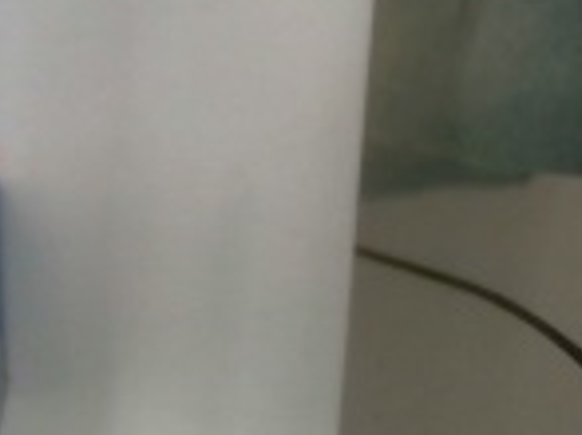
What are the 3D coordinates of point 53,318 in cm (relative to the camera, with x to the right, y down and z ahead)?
(-9.6, 4.1, 33.9)

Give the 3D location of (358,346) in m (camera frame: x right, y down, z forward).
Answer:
(0.074, 0.147, 1.019)

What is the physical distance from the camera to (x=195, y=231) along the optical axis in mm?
335

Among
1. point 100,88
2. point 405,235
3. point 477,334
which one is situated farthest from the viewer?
point 477,334

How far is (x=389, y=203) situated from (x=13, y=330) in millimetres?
662

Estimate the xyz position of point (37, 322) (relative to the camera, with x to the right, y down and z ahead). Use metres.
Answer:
(-0.102, 0.042, 0.338)

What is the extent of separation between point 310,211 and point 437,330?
0.722m

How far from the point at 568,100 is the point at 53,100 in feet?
0.801

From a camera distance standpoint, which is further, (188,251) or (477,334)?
(477,334)

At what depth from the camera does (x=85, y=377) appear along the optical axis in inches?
13.80

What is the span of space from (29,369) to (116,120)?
112 mm

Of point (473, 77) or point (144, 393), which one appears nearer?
point (144, 393)

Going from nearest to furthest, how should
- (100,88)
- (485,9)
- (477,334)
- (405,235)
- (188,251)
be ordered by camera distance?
(100,88) < (188,251) < (485,9) < (405,235) < (477,334)

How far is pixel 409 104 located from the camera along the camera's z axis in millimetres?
417

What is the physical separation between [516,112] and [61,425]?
0.253 m

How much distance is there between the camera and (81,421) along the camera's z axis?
14.08 inches

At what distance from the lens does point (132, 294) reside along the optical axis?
0.341 metres

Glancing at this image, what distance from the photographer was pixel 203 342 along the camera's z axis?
0.353 meters

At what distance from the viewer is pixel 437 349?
40.99 inches

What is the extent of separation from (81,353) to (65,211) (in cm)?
6.2

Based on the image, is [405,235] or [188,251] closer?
[188,251]

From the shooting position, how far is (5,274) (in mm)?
329

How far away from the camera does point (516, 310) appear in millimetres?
1032
